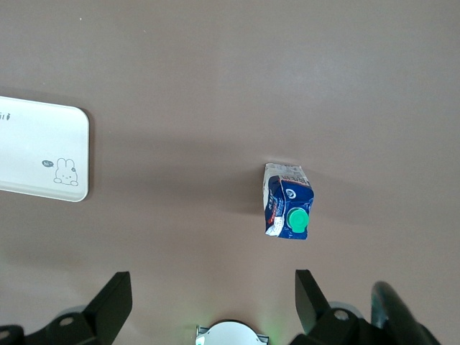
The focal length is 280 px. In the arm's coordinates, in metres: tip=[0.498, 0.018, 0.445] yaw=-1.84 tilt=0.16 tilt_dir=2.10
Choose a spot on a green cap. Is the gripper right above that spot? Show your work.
Green cap: pixel (297, 217)
Where the gripper would land: (247, 153)
Gap right in the picture ≈ 0.083 m
Gap up in the picture ≈ -0.063 m
Picture right, in the arm's axes = (cos(yaw), sin(yaw)) = (cos(-1.84), sin(-1.84)) = (-0.266, -0.964)
Picture up, in the arm's axes = (-sin(yaw), cos(yaw)) = (0.964, -0.266)
Move = gap right × picture right + gap up × picture up = 0.083 × (-0.266, -0.964) + (-0.063) × (0.964, -0.266) = (-0.083, -0.063) m
New position = tip + move = (0.498, 0.018) + (-0.083, -0.063) = (0.415, -0.045) m
Distance to move = √((-0.083)² + (-0.063)²) = 0.104 m
Lined up (within 0.02 m)? 0.104 ≥ 0.02, so no
